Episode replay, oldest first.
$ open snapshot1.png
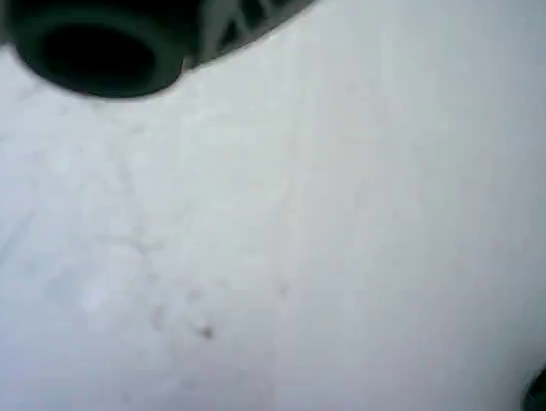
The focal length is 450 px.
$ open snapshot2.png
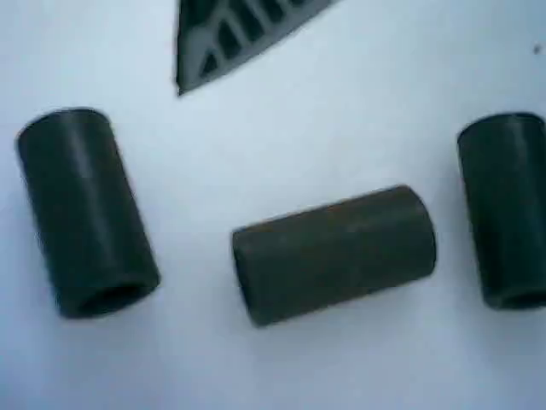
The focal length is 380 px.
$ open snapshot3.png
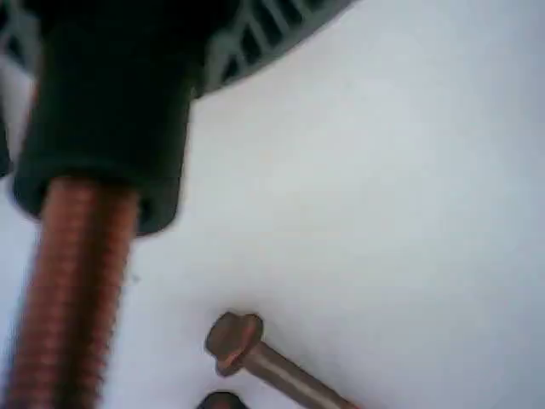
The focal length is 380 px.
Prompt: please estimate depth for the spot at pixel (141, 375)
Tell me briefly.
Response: 0.192 meters from the camera.

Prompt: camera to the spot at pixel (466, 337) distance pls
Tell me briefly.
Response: About 0.231 meters.

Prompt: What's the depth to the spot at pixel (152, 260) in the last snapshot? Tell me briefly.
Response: 0.222 meters.

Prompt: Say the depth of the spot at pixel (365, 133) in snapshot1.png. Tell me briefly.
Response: About 0.202 meters.

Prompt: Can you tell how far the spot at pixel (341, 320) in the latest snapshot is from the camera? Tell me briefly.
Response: Approximately 0.222 meters.

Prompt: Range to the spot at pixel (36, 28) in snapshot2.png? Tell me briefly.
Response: Close to 0.159 meters.

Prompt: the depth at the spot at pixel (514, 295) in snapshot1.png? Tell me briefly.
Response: 0.224 meters from the camera.

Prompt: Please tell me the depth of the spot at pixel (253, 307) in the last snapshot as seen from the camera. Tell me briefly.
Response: 0.217 meters from the camera.

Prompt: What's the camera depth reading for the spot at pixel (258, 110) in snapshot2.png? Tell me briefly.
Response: I'd estimate 0.175 meters.

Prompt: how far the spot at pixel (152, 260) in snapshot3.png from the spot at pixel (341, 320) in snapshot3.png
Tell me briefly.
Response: Straight line: 0.115 meters.

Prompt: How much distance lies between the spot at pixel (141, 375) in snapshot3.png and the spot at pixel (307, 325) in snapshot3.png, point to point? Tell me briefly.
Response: It comes to 0.090 meters.

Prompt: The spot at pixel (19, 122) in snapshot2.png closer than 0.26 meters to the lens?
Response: Yes

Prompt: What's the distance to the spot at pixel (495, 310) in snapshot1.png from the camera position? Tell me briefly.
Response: I'd say 0.227 meters.

